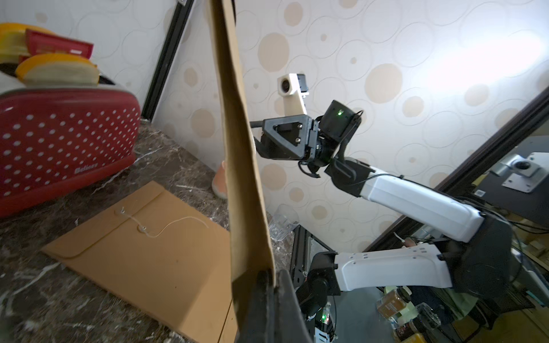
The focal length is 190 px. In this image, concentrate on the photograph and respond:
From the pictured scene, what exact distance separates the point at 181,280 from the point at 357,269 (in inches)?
13.87

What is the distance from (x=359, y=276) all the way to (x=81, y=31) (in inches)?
32.29

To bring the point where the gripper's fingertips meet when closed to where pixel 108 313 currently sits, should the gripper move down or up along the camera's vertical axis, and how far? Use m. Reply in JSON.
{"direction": "down", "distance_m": 0.144}

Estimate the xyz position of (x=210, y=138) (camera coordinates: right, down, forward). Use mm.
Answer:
(-247, -122, 764)

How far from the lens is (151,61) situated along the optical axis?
0.660 metres

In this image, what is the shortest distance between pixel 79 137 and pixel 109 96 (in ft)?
0.274

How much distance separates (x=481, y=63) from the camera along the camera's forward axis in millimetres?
525

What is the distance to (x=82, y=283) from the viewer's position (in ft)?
0.946

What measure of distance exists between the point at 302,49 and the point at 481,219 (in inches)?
22.92

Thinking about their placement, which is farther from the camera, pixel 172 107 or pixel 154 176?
pixel 172 107

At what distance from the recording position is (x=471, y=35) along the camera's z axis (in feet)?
1.687

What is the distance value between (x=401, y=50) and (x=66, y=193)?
867 millimetres

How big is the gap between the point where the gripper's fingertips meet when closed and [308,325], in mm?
465

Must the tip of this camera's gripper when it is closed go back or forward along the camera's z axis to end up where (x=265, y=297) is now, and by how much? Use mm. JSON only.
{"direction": "back", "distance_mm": 20}

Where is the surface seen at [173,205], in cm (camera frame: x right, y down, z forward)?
(-24.9, 8.1, 48.8)

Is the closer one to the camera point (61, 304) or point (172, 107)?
point (61, 304)

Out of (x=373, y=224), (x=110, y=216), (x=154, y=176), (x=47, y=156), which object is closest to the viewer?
(x=47, y=156)

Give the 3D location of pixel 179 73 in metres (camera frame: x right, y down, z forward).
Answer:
(-0.346, -0.343, 0.717)

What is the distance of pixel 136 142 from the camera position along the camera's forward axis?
587 mm

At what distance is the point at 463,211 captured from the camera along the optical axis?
32.8 centimetres

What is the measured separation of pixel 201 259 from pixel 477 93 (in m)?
0.846

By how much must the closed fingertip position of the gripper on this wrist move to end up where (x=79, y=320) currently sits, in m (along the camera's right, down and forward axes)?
(-0.261, 0.139, 0.164)

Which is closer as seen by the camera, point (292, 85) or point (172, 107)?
point (292, 85)

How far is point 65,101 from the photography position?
0.284m

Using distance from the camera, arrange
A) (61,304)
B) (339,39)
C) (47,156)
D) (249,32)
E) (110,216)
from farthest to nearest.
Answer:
(249,32) → (339,39) → (110,216) → (47,156) → (61,304)

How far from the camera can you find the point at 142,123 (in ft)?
2.232

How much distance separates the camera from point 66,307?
0.261m
